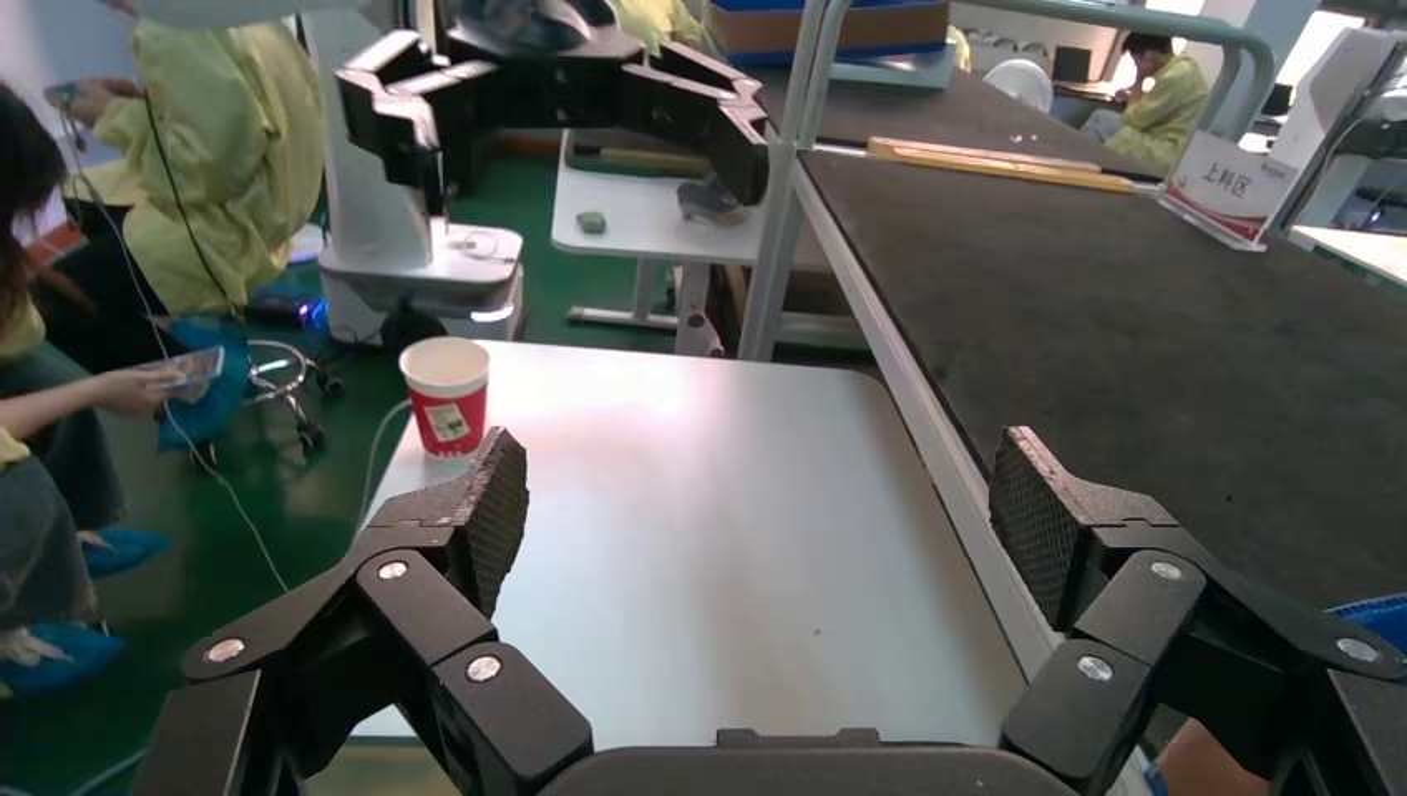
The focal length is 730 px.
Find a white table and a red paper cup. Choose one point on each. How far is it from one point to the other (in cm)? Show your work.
White table: at (696, 548), depth ≈ 68.5 cm
Red paper cup: at (443, 395), depth ≈ 70.2 cm
Gap across the image ≈ 28.5 cm
Depth gap = 70.2 − 68.5 = 1.7 cm
Distance = √(gap across the image² + depth gap²) = √(28.5² + 1.7²) = 28.6 cm
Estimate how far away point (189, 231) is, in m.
1.485
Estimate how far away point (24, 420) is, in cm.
101.5
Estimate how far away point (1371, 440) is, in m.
0.591
